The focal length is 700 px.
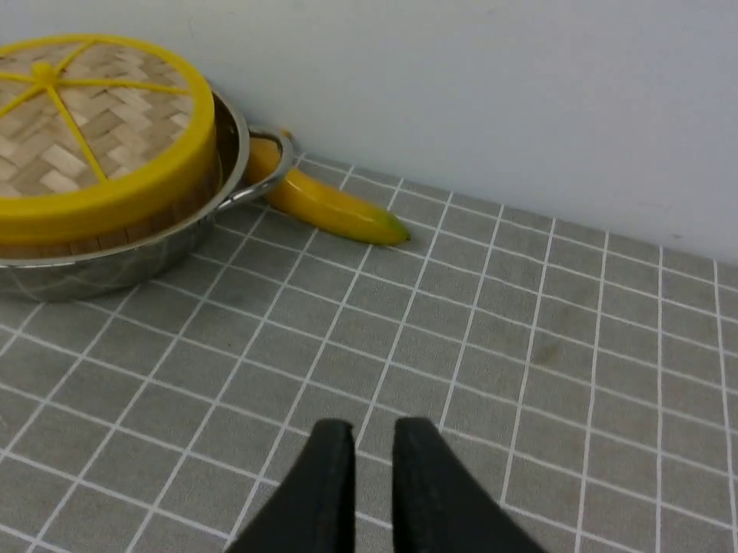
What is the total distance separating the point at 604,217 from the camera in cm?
62.3

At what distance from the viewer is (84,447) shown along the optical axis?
0.420 metres

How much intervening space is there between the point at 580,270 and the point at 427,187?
6.09 inches

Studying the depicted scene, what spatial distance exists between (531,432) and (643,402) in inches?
3.61

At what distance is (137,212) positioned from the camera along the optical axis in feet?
1.499

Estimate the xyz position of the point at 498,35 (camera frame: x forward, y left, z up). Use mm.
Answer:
(533, -97, 182)

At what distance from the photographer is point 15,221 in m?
0.433

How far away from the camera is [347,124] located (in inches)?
24.78

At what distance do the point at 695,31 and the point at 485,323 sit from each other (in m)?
0.249

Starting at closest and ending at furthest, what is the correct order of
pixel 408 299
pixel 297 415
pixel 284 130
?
1. pixel 297 415
2. pixel 408 299
3. pixel 284 130

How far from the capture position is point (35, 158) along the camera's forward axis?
46.2 cm

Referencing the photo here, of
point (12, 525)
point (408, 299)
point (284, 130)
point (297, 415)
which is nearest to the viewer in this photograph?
point (12, 525)

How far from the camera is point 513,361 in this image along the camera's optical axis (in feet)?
1.661

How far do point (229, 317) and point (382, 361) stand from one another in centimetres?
11.5

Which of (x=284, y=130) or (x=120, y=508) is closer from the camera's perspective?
(x=120, y=508)

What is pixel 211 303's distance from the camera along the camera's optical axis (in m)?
0.509

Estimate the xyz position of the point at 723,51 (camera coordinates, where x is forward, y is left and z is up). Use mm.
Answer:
(496, -246, 156)

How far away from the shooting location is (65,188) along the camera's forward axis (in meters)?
0.445

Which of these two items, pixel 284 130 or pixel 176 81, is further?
pixel 284 130

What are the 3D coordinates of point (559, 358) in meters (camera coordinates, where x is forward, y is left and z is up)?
(0.514, -0.139, -0.060)

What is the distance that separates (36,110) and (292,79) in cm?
21.4

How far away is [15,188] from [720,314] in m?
0.531

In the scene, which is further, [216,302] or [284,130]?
[284,130]
